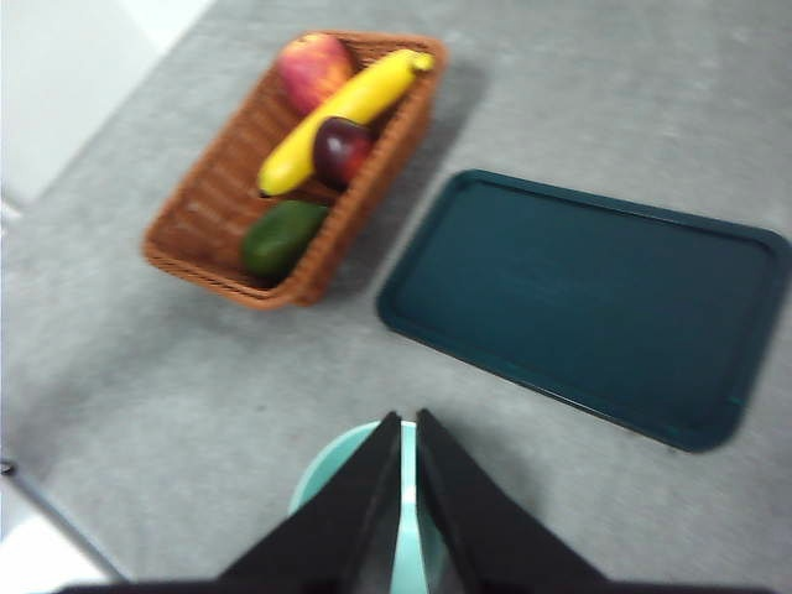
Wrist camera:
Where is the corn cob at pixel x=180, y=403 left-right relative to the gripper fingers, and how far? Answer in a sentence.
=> This photo doesn't show any corn cob.
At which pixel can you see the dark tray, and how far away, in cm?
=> x=594, y=301, 40.1 centimeters
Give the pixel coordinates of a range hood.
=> I don't see the range hood anywhere in the frame.
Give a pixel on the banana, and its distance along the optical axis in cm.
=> x=337, y=109, 50.3 centimeters
